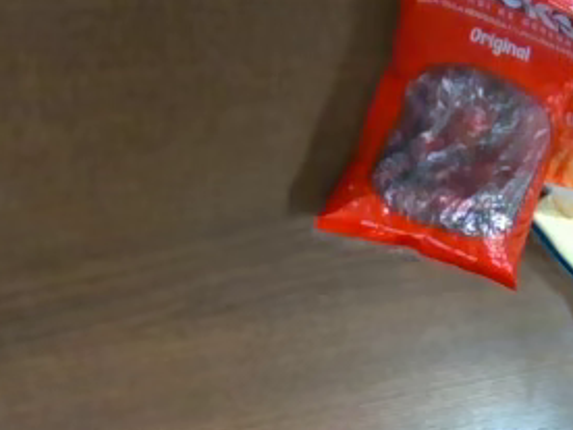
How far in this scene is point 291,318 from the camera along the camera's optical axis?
1.127 ft

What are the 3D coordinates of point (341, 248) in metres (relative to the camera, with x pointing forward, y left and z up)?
(0.346, -0.029, -0.017)

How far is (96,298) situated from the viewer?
1.064ft

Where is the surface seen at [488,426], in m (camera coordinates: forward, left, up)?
(0.372, -0.117, -0.122)

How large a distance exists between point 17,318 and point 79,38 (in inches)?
5.07

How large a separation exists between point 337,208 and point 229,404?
0.373 feet

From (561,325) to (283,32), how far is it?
8.86 inches

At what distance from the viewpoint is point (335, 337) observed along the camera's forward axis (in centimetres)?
34.9

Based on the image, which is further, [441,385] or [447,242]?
[441,385]

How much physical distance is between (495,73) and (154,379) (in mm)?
217

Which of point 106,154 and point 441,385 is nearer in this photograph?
point 106,154

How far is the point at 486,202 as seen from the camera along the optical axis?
0.320m

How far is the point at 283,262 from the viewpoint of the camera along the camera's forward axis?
0.341 metres

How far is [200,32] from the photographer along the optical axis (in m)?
0.324

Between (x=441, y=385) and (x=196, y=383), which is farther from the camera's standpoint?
(x=441, y=385)

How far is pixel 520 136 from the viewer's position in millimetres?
314

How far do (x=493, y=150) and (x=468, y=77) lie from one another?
0.117ft

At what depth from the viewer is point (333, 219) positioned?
324 millimetres

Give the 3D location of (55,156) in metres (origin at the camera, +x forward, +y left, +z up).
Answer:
(0.316, 0.102, 0.025)

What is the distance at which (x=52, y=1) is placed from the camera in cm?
31.1

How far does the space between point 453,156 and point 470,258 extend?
0.177ft
